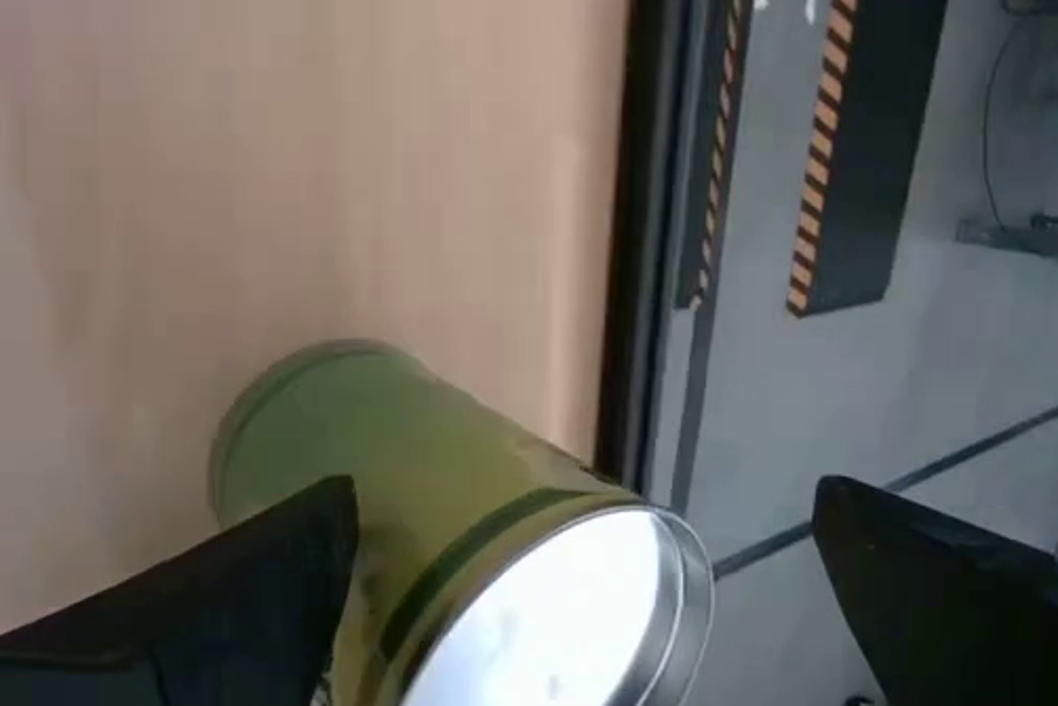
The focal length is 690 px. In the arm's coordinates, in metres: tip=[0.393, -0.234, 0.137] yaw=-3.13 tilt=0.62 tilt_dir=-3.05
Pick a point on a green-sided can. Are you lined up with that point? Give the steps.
Green-sided can: at (464, 559)
Going straight down, the gripper lands at: (565, 481)
Gap right in the image ≈ -0.022 m
Gap up in the image ≈ -0.006 m
Image right, in the arm's axes = (cos(yaw), sin(yaw)) = (cos(-3.13), sin(-3.13)) = (-1.000, -0.012)
Image up, in the arm's axes = (-sin(yaw), cos(yaw)) = (0.012, -1.000)
Move = gap right · image right + gap up · image up = -0.022 · (-1.000, -0.012) + (-0.006) · (0.012, -1.000) = (0.022, 0.006) m
Target = tip + move = (0.393, -0.234) + (0.022, 0.006) = (0.415, -0.228) m
Distance to move = √(0.022² + 0.006²) = 0.023 m
Lined up (within 0.02 m)? 0.023 ≥ 0.02, so no
